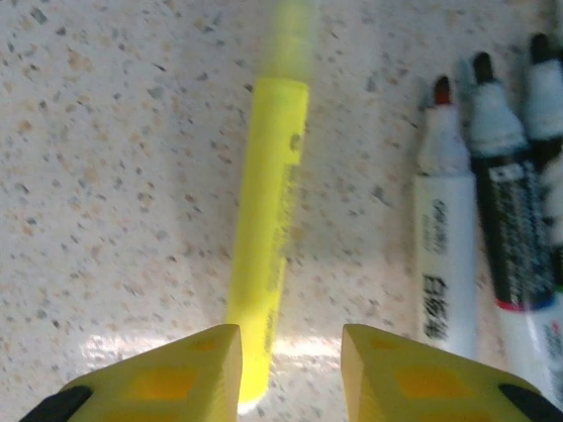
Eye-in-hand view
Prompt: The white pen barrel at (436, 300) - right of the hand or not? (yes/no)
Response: Yes

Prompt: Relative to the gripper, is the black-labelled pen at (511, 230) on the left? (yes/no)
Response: No

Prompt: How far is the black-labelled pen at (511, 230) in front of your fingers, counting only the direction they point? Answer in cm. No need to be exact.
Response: About 2 cm

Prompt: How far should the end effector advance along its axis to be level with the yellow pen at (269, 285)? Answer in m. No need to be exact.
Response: About 0.02 m

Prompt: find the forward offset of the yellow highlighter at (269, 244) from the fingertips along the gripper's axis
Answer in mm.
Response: About 24 mm

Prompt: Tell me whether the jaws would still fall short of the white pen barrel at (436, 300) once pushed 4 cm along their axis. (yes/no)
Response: No

